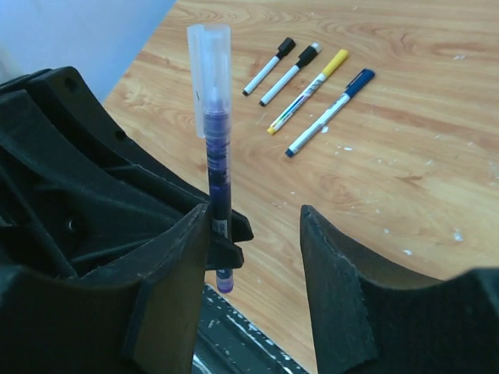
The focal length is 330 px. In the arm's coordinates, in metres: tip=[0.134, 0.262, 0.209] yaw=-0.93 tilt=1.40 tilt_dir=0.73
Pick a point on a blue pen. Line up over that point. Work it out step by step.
Blue pen: pixel (208, 40)
Where the gripper would land: (348, 285)
Offset right in the picture: about 0.022 m, after correcting for the viewing angle (in raw pixels, the point is left of the landing spot)
Offset up in the picture: about 0.032 m
Picture right, in the arm's axes = (cos(yaw), sin(yaw)) = (cos(-0.93), sin(-0.93)) = (0.598, -0.802)
Picture up, in the arm's axes = (-sin(yaw), cos(yaw)) = (0.802, 0.598)
Move = offset right * picture right + offset up * picture up = 0.022 * (0.598, -0.802) + 0.032 * (0.802, 0.598) = (0.039, 0.001) m
Goal = tip + move = (0.134, 0.262) + (0.039, 0.001) = (0.173, 0.263) m
Length of the move = sqrt(0.039^2 + 0.001^2) = 0.039 m
Lined up before moving (within 0.02 m)? 0.039 >= 0.02, so no
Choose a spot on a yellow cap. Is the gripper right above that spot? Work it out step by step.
Yellow cap: pixel (339, 57)
Where the gripper would land: (348, 285)
Offset right in the picture: about 0.030 m, after correcting for the viewing angle (in raw pixels, the point is left of the landing spot)
Offset up in the picture: about 0.269 m
Picture right, in the arm's axes = (cos(yaw), sin(yaw)) = (cos(-0.93), sin(-0.93)) = (0.598, -0.802)
Picture up, in the arm's axes = (-sin(yaw), cos(yaw)) = (0.802, 0.598)
Move = offset right * picture right + offset up * picture up = 0.030 * (0.598, -0.802) + 0.269 * (0.802, 0.598) = (0.234, 0.137) m
Goal = tip + move = (0.134, 0.262) + (0.234, 0.137) = (0.368, 0.399) m
Length of the move = sqrt(0.234^2 + 0.137^2) = 0.271 m
Lined up (within 0.02 m)? 0.271 >= 0.02, so no
